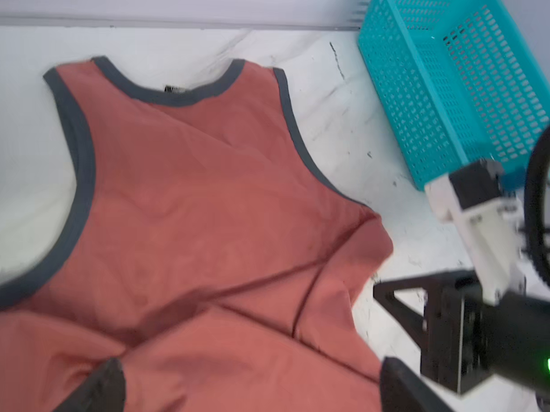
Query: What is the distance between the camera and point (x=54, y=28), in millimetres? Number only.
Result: 357
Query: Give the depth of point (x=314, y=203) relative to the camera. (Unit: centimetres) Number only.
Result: 40.7
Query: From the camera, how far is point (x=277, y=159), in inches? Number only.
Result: 16.1
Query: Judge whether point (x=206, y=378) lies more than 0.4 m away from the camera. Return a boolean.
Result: false
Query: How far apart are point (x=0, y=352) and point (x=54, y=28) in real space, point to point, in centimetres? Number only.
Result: 34.4
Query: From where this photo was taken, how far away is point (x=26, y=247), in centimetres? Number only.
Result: 27.9
